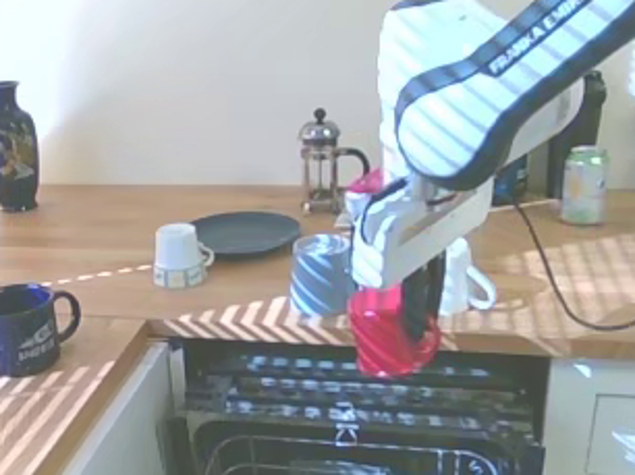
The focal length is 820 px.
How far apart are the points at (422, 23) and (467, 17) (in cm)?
3.7
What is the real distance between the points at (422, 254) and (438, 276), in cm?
6.3
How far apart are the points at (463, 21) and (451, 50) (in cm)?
2.5
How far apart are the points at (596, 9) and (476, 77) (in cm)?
9.0
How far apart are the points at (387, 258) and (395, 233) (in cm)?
2.4
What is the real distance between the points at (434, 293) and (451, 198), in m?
0.119
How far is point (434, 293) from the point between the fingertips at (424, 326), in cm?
4.5
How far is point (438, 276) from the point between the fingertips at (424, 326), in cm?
6.3
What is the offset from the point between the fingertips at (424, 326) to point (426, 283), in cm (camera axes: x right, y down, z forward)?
-1.0, -4.7, -4.6
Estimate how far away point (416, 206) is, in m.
0.779
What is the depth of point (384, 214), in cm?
75.8
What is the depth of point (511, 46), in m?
0.568
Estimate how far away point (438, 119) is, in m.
0.617
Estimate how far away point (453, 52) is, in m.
0.705
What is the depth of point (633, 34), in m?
0.529
